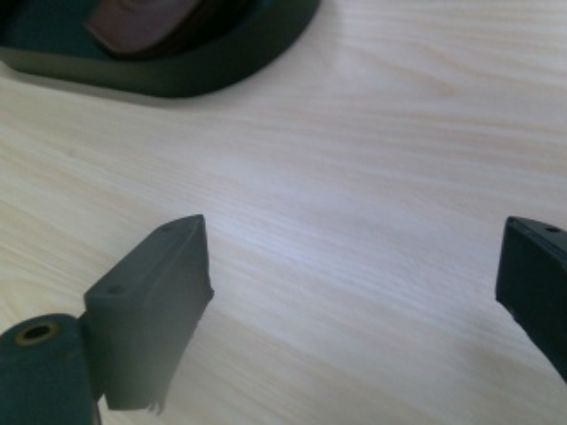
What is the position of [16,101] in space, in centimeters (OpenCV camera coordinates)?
(-19.2, -8.0, 29.5)

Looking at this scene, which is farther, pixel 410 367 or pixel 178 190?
pixel 178 190

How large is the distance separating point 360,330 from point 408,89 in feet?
0.382

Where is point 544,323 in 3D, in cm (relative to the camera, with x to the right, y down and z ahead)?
(5.5, 2.4, 7.7)

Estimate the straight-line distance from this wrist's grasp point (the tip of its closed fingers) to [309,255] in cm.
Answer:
5.6

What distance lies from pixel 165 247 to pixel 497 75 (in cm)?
16.6

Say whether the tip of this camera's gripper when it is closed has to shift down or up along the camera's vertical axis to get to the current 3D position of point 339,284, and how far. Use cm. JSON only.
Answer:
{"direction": "down", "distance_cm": 2.3}

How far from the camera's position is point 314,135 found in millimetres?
191

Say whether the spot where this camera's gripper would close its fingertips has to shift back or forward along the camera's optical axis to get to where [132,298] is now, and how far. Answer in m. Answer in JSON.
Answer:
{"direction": "back", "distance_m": 0.044}

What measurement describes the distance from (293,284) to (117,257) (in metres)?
0.094

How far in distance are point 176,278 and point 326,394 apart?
87 millimetres

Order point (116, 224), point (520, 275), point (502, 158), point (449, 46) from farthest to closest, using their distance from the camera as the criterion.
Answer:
1. point (116, 224)
2. point (449, 46)
3. point (502, 158)
4. point (520, 275)

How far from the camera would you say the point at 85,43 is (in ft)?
0.981

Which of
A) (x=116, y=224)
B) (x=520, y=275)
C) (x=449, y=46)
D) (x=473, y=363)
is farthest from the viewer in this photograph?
(x=116, y=224)

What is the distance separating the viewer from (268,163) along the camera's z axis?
0.633ft

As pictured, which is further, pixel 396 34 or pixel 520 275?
pixel 396 34

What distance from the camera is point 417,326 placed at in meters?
0.139

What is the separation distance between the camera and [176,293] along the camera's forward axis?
81 mm

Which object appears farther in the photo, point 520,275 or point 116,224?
point 116,224

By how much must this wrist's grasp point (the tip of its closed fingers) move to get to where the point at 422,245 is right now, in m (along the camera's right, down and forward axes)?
(0.037, 0.007, 0.039)

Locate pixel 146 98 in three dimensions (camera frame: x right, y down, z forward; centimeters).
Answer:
(-8.4, -7.1, 24.7)

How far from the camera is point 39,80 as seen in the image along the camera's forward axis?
0.297m

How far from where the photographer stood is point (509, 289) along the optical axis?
0.090m

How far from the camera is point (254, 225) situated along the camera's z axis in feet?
0.592

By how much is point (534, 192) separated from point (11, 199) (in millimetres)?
284

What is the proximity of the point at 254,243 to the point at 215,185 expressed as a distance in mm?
41

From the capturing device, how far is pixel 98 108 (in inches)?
10.20
